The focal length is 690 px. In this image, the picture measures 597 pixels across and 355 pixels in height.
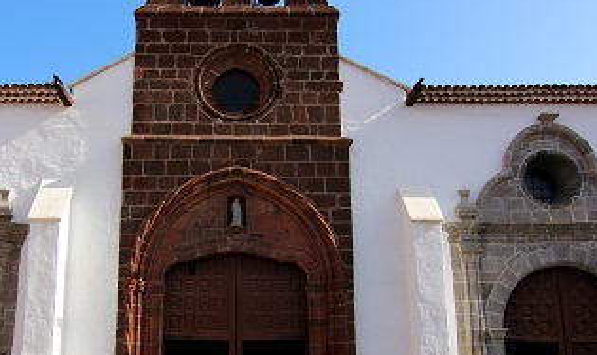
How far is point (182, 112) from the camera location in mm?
10420

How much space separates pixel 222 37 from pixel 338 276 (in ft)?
13.5

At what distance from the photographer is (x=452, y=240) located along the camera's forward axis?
10168 millimetres

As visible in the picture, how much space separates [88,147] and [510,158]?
249 inches

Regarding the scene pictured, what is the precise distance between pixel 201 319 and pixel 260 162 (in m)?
2.47

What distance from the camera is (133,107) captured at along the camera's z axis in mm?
10381

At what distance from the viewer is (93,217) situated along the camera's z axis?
385 inches

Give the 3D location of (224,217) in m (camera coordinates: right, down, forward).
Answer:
(-1.09, 0.58, 10.00)

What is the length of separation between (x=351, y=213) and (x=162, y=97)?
3352 mm

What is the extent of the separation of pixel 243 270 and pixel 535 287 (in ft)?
14.1

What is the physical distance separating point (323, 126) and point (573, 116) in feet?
12.7

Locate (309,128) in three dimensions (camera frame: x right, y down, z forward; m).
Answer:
(0.16, -0.73, 10.51)

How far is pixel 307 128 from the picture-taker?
10505 millimetres

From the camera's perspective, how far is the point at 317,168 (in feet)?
33.8

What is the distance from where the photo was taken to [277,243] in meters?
9.91

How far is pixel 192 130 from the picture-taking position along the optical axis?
33.9ft

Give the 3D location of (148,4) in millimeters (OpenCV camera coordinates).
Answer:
(-2360, -2697, 10877)

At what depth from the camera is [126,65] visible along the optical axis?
10.6 metres
